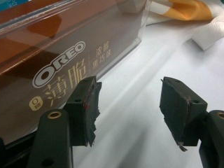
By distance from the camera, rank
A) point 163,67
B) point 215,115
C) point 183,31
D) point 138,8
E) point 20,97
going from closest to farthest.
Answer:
point 215,115
point 20,97
point 138,8
point 163,67
point 183,31

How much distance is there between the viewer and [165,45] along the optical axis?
0.18 m

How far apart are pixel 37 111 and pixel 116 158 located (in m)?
0.06

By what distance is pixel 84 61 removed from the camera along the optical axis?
0.381 ft

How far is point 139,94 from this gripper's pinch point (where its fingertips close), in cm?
2.8

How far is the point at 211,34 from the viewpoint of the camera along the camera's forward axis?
15.6 cm

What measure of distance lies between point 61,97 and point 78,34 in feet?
0.14

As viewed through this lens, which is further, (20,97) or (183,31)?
(183,31)

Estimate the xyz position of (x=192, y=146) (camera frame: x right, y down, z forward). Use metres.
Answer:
(0.039, 0.030, 0.071)

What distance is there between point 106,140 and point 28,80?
66mm

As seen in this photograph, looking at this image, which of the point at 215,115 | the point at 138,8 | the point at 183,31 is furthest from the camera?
the point at 183,31

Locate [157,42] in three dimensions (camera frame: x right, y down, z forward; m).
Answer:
(0.056, -0.052, 0.188)

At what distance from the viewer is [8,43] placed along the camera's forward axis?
0.243 feet

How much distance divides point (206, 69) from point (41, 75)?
16.5cm

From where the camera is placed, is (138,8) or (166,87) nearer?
(166,87)

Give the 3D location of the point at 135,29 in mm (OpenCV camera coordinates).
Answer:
(25, -58, 163)

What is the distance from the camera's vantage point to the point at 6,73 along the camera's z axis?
0.07 metres

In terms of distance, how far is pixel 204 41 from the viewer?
16.6 centimetres

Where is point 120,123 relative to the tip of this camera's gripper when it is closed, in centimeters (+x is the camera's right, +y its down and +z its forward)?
(-0.6, 2.4, 0.7)

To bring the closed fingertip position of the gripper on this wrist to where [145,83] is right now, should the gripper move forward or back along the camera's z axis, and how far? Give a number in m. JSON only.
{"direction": "forward", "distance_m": 0.034}

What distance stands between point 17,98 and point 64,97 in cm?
3.0

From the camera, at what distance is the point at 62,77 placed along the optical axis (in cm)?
10.4

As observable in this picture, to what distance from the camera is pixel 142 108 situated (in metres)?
0.13

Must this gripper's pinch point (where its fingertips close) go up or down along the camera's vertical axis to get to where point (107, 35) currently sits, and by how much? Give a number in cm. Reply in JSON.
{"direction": "up", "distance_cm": 4.7}

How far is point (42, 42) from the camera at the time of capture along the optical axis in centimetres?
7.9
